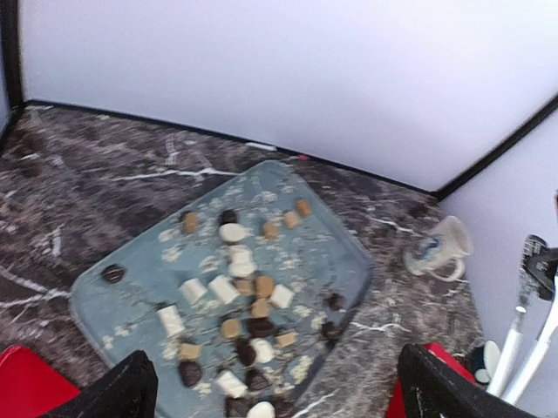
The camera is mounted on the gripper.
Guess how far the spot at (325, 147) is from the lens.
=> About 67.1 centimeters
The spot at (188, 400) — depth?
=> About 29.9 centimeters
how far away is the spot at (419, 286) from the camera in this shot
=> About 61.0 centimeters
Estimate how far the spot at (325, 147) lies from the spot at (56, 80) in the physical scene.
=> About 57.9 centimeters
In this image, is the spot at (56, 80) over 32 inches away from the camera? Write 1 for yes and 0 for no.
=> 0
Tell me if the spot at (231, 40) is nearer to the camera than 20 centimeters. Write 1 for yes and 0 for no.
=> 0
